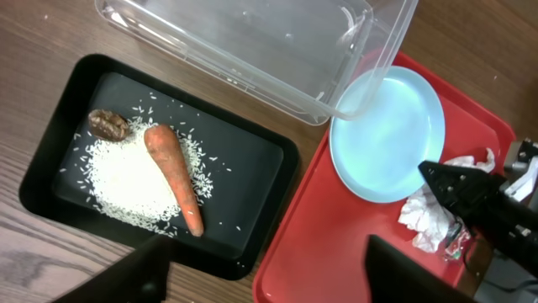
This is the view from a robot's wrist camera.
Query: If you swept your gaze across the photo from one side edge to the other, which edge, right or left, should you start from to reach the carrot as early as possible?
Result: left
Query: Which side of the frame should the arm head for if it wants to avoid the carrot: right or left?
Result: right
